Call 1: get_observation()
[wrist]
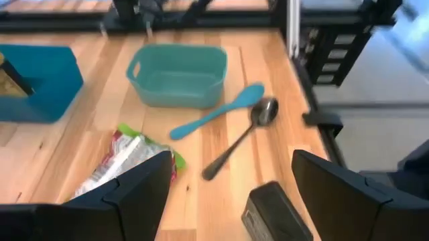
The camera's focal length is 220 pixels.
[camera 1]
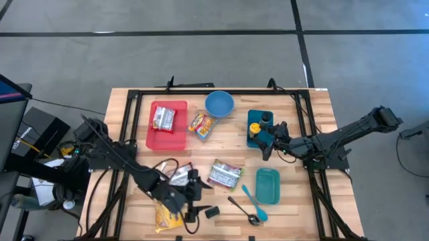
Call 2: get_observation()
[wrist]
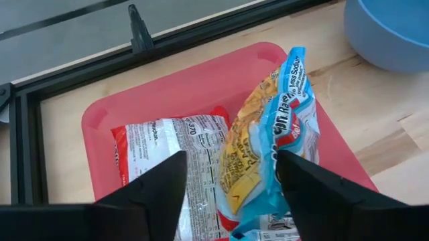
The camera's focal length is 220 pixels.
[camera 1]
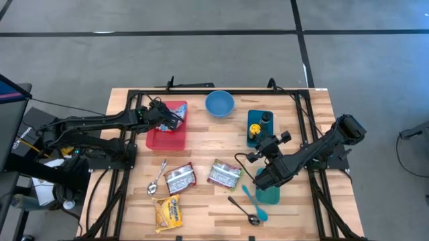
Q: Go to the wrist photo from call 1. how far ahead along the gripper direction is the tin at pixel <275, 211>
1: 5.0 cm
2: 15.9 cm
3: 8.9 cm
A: 1: 5.0 cm
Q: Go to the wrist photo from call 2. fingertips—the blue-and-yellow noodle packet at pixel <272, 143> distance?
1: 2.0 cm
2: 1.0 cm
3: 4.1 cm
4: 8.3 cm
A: 1: 2.0 cm
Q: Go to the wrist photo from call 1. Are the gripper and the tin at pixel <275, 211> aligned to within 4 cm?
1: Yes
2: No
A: 2: No
